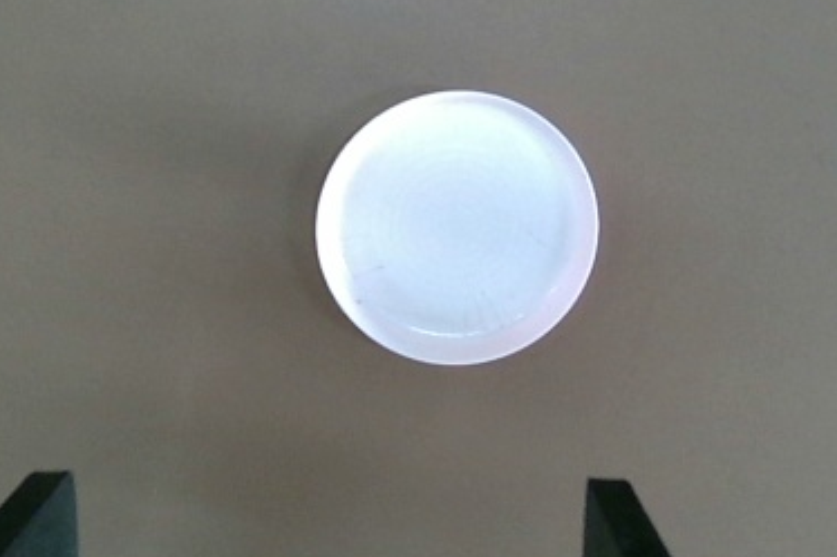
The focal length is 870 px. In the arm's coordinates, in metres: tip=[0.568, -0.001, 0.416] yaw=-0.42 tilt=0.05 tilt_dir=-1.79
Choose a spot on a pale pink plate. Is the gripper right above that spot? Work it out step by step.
Pale pink plate: at (457, 229)
Where the gripper would land: (365, 169)
Error right in the picture ≈ 0.061 m
Error up in the picture ≈ -0.043 m
Picture right, in the arm's axes = (cos(yaw), sin(yaw)) = (cos(-0.42), sin(-0.42)) = (0.913, -0.408)
Picture up, in the arm's axes = (-sin(yaw), cos(yaw)) = (0.408, 0.913)
Move = error right * picture right + error up * picture up = 0.061 * (0.913, -0.408) + (-0.043) * (0.408, 0.913) = (0.038, -0.064) m
New position = tip + move = (0.568, -0.001) + (0.038, -0.064) = (0.606, -0.065) m
Length of the move = sqrt(0.038^2 + (-0.064)^2) = 0.074 m
Lined up (within 0.02 m)? 0.074 >= 0.02, so no
